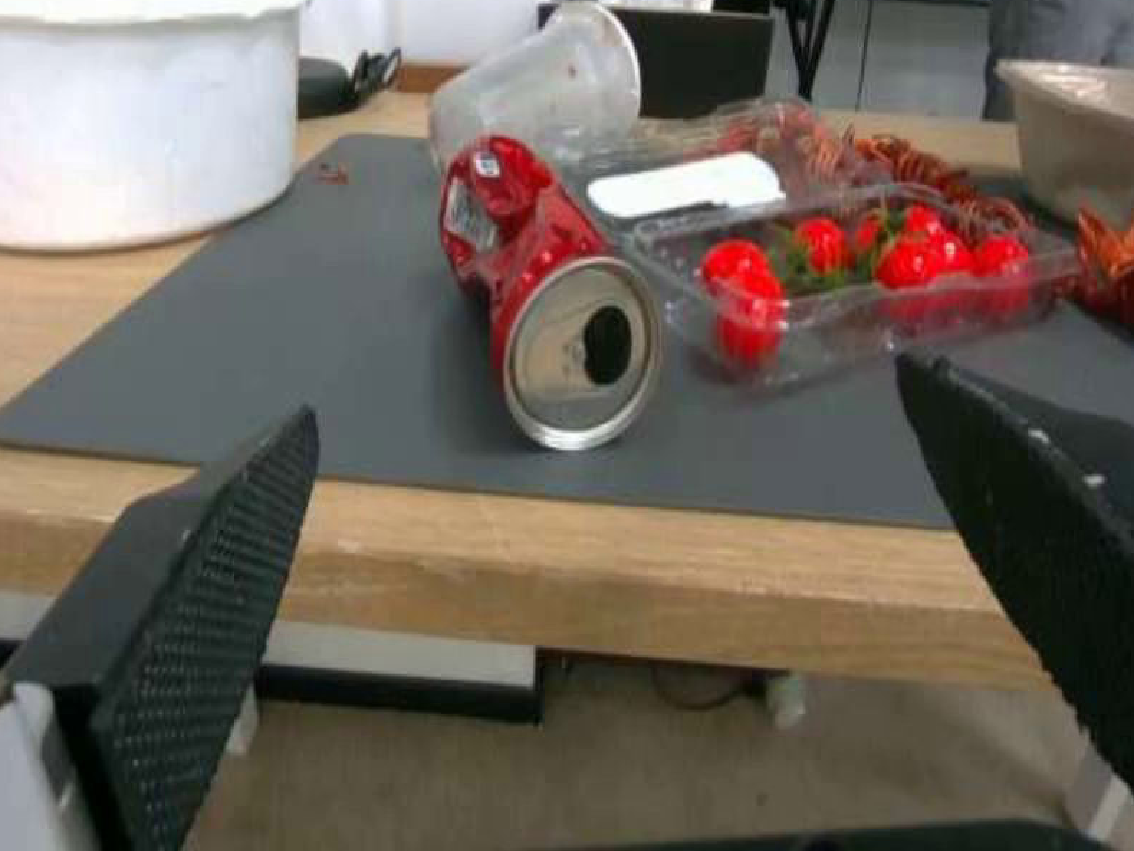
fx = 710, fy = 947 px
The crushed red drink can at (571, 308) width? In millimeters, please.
44 mm, roughly.

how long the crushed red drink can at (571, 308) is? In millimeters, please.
Roughly 133 mm.

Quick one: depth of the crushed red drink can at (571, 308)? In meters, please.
About 0.221 m from the camera.

